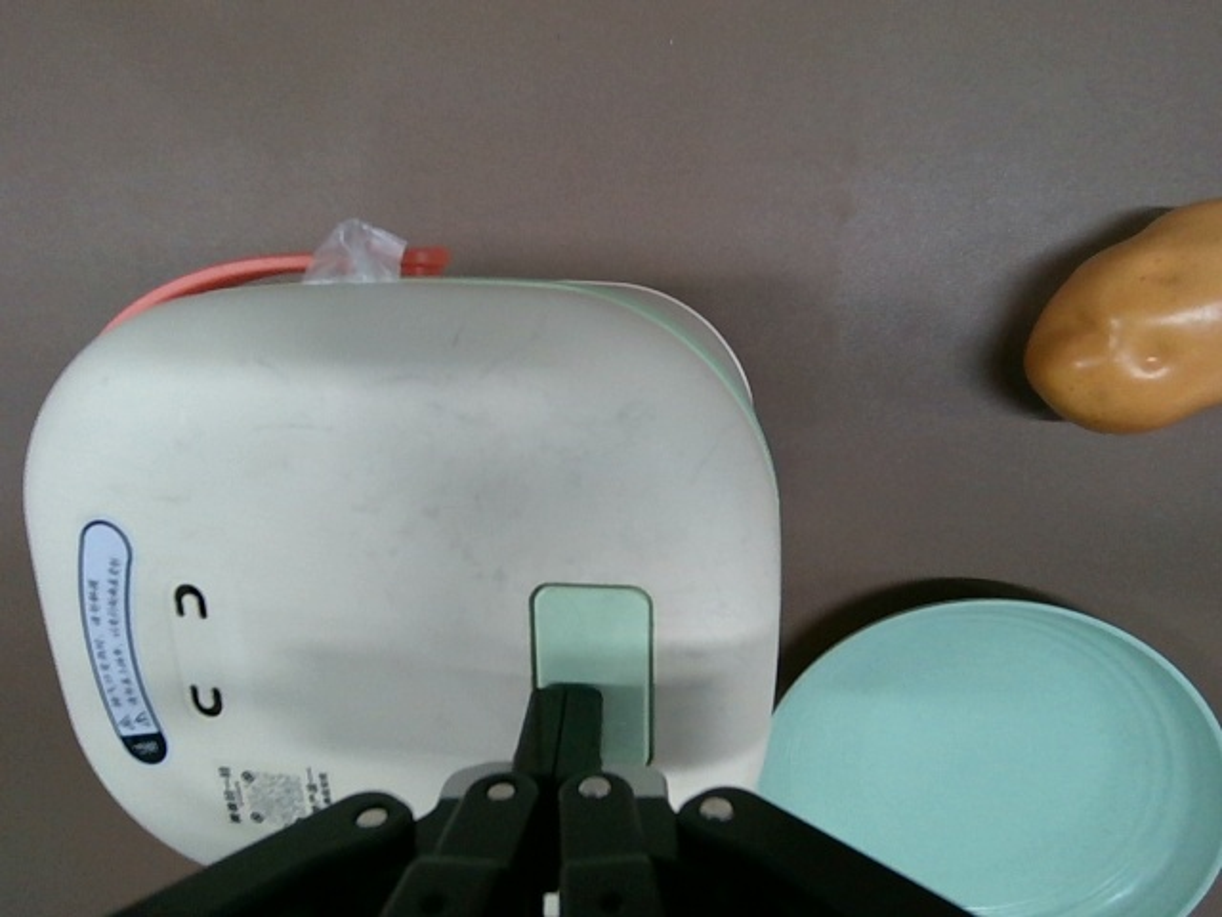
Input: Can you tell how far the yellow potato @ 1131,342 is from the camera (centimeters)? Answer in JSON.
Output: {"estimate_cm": 24.3}
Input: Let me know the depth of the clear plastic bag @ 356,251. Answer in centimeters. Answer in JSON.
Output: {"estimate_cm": 16.8}
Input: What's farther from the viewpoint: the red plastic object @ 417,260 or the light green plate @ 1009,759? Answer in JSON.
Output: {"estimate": "light green plate"}
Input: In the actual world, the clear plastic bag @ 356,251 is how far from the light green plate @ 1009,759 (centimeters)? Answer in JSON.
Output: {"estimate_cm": 34.1}
